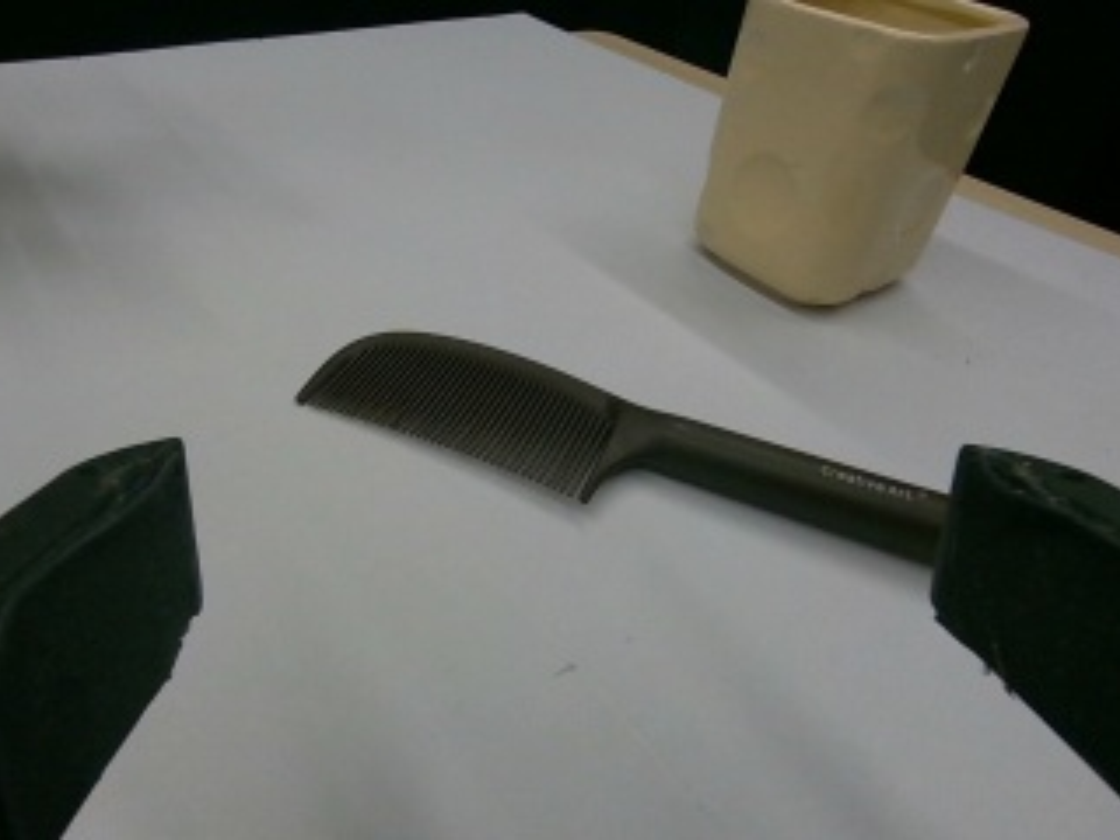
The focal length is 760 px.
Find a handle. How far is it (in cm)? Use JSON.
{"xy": [862, 505], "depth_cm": 21.4}
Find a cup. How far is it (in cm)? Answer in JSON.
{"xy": [869, 78], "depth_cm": 25.9}
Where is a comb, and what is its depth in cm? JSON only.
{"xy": [446, 390], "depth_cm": 25.5}
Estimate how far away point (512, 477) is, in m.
0.236
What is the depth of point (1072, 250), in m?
0.382
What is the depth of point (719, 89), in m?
0.554
